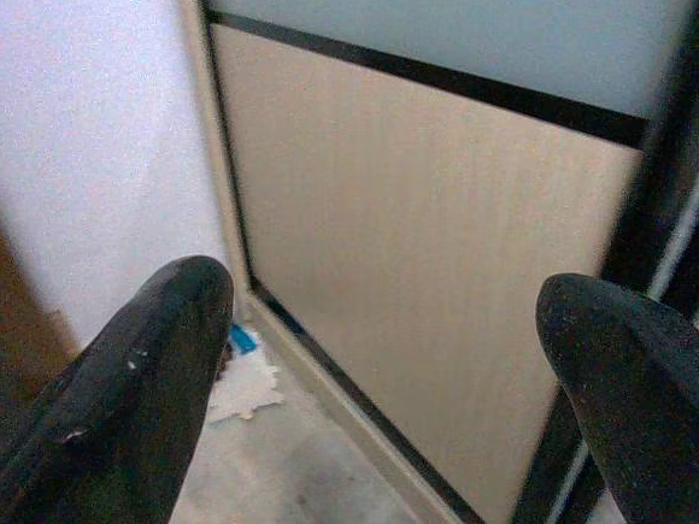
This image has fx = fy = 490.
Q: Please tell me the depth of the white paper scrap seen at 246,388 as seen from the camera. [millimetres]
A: 1016
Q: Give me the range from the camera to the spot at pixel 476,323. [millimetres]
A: 551
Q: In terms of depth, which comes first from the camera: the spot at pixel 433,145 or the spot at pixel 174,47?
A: spot at pixel 433,145
